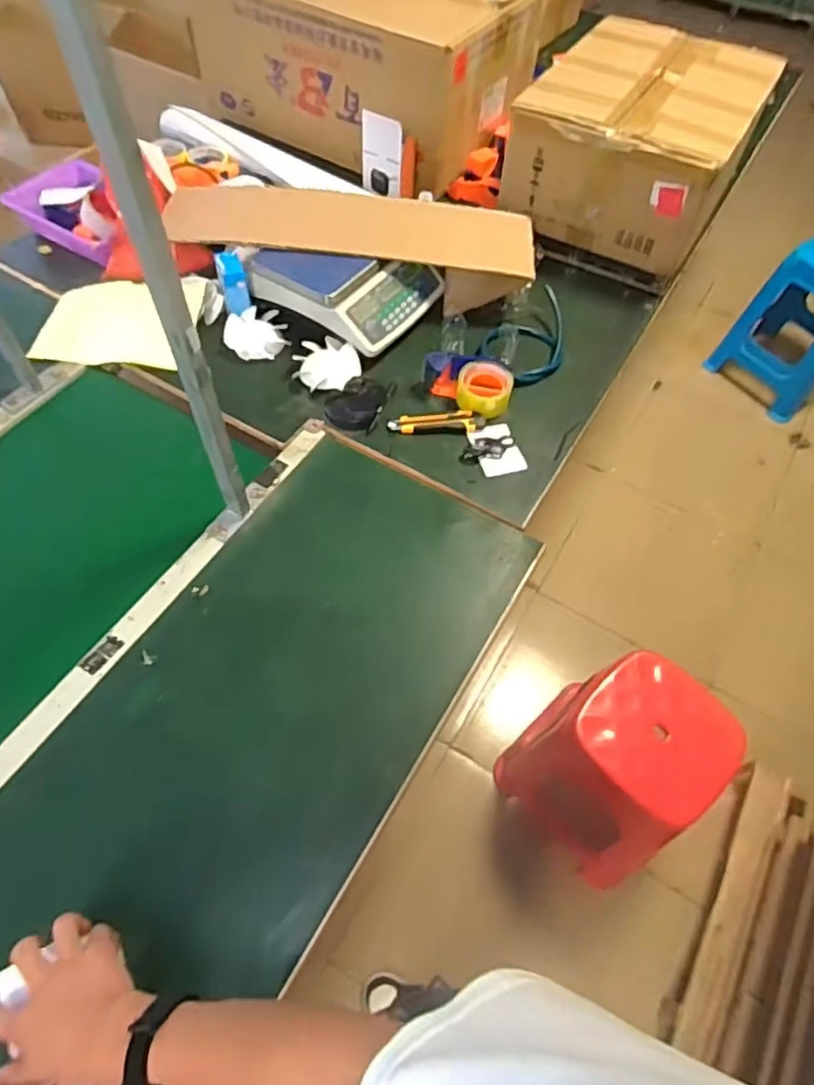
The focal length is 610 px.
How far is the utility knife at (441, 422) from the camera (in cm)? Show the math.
Edges: (386, 424), (485, 421)
True size parallel to the image plane: about 16.4 cm
Size in pixels = sqrt((485 - 386)^2 + (424 - 421)^2) = 99 px
Distance from the camera = focal length * true size / size in pixels = 610 * 16.4 / 99 = 101.1 cm
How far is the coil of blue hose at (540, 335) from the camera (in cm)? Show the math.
Edges: (475, 356), (552, 289)
True size parallel to the image plane: about 18.8 cm
Size in pixels = sqrt((552 - 475)^2 + (356 - 289)^2) = 102 px
Distance from the camera = focal length * true size / size in pixels = 610 * 18.8 / 102 = 112.4 cm
